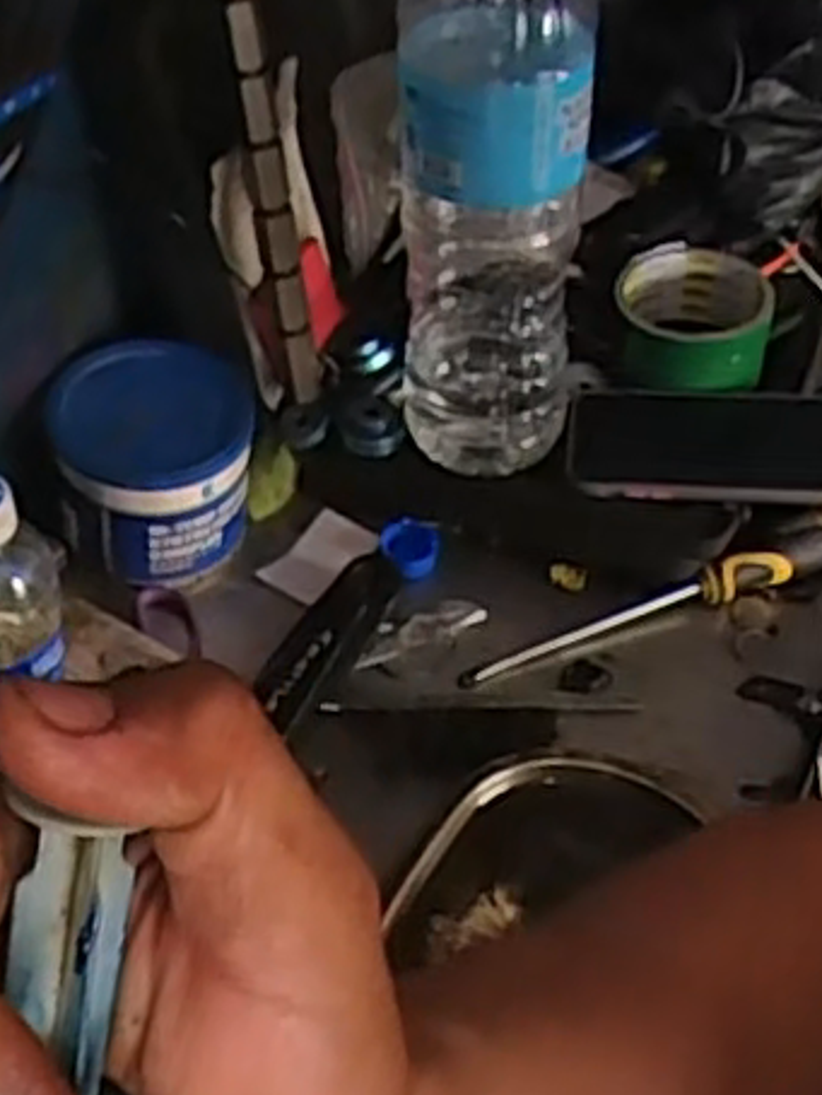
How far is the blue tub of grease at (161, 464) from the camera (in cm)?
75.2
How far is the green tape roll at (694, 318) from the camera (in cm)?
82.1
